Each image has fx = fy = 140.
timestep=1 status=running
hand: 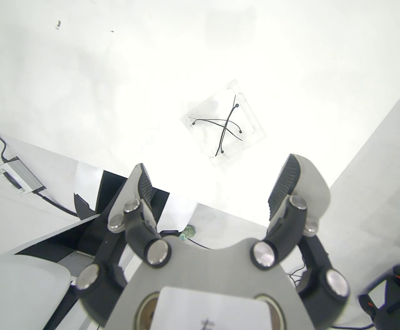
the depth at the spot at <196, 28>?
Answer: about 200mm
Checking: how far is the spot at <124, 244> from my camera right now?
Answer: about 80mm
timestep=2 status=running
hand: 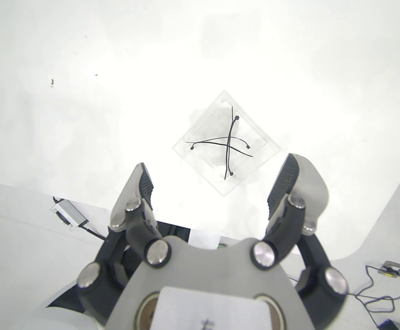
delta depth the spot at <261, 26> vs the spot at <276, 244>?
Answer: about 101mm
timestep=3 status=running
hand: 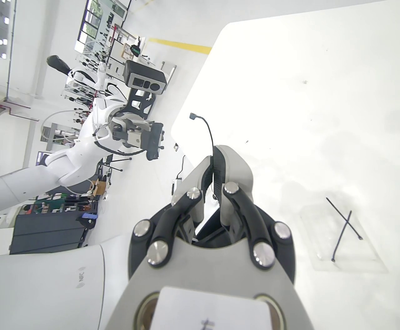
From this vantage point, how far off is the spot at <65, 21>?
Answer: about 4353mm
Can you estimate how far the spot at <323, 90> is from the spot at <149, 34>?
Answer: about 5220mm
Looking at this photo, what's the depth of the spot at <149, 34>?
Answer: about 3914mm
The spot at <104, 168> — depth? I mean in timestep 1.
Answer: about 277mm
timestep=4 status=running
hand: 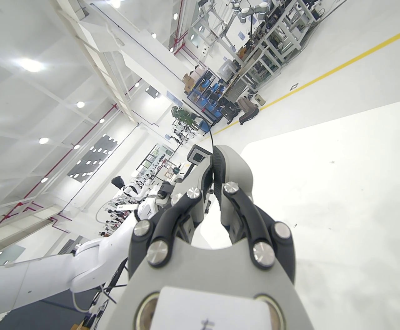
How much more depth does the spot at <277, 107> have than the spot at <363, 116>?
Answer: about 1878mm
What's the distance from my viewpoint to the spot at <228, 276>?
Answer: about 52mm
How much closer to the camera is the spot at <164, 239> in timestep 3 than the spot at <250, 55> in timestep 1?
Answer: 147mm
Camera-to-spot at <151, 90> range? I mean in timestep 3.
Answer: about 253mm
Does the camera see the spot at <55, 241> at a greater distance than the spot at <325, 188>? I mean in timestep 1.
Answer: yes
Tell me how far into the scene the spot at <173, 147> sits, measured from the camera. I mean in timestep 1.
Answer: about 261mm
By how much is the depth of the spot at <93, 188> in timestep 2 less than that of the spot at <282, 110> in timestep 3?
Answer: 115mm
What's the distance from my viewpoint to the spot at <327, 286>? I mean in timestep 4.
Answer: about 263mm
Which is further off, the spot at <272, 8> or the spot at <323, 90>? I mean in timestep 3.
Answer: the spot at <272, 8>
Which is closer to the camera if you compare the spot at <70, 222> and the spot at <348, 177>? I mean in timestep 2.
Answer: the spot at <348, 177>
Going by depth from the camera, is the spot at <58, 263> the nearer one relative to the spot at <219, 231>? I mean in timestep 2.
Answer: no
